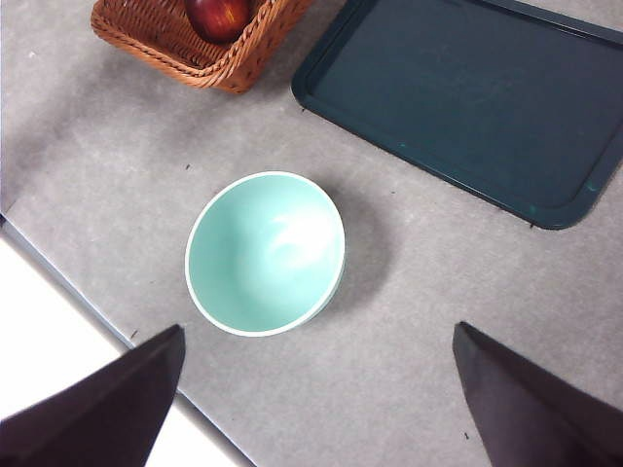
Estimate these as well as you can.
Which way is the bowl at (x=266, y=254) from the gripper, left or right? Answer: left
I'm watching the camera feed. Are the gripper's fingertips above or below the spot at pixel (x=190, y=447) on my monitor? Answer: above
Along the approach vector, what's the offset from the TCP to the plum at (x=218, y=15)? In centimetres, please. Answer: 34.8
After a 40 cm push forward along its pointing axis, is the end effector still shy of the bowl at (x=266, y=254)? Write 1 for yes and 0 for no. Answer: 0
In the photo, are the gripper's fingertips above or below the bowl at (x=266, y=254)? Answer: below
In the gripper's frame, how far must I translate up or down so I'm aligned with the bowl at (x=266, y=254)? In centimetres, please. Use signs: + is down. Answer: 7.8
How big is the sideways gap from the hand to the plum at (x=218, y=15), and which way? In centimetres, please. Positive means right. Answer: -9.3
